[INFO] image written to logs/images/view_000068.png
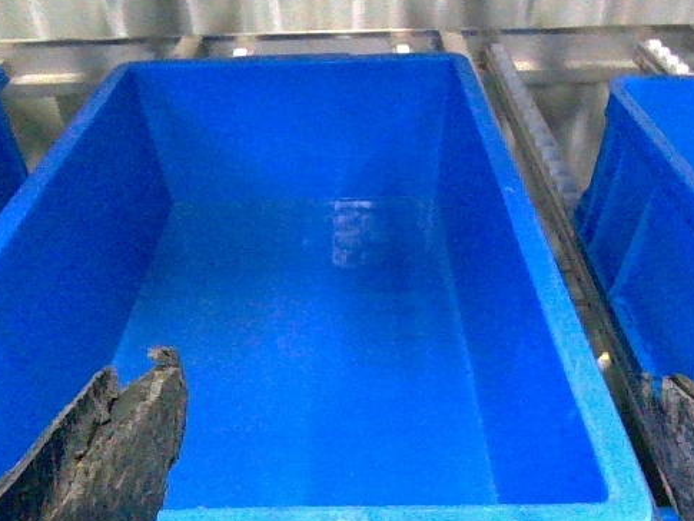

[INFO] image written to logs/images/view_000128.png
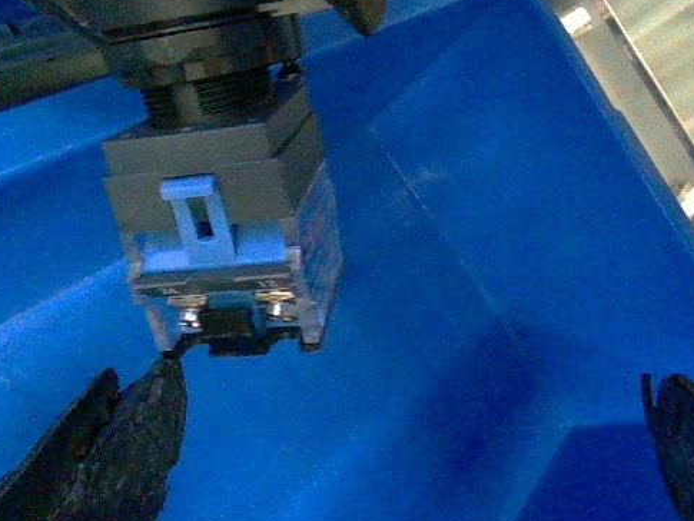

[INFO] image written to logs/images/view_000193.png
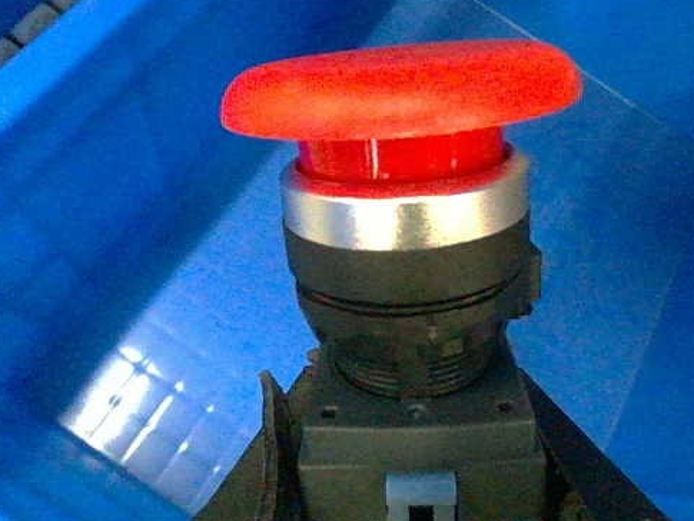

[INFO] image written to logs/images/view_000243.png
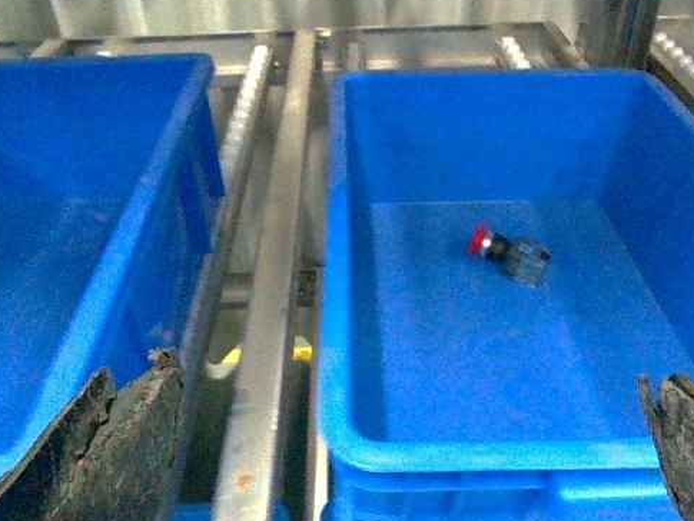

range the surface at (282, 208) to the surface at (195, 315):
15.0 centimeters.
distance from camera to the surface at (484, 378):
50.5 centimeters.
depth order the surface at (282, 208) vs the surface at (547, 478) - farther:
The surface at (282, 208).
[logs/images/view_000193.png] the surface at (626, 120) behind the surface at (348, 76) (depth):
36.1 centimeters.
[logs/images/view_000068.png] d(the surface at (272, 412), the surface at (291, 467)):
5.3 centimeters.
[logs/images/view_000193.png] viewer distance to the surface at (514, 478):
7.1 centimeters.
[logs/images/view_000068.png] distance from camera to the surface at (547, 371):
31.0 centimeters.
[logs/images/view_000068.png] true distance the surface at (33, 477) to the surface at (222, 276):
53.9 centimeters.
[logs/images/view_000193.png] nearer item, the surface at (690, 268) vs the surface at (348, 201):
The surface at (348, 201).
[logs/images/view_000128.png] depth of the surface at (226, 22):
8.3 centimeters.
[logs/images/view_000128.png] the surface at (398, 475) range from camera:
39.3 centimeters.
